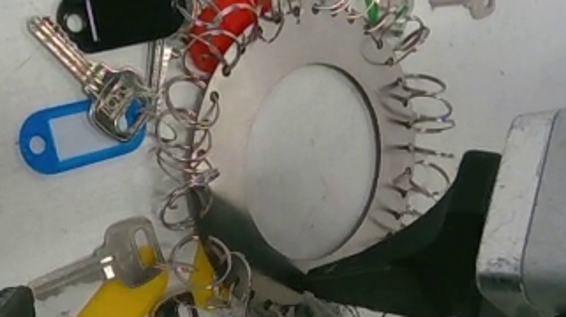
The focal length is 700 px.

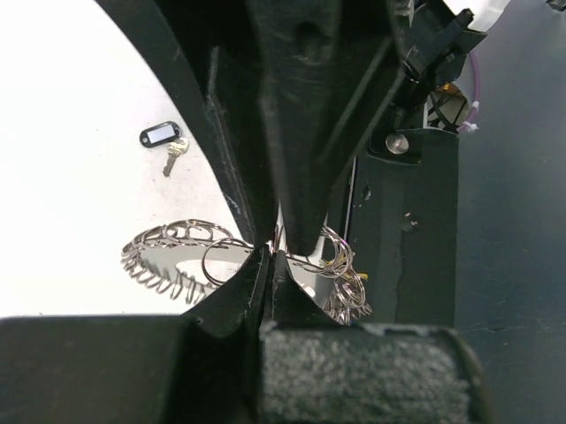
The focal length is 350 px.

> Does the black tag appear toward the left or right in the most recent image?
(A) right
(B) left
(B)
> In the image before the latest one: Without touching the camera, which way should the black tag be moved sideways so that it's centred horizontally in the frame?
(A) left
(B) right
(B)
